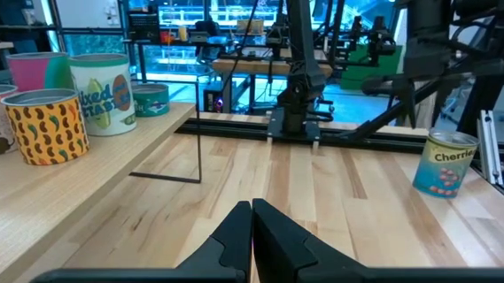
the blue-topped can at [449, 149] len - 0.110 meters
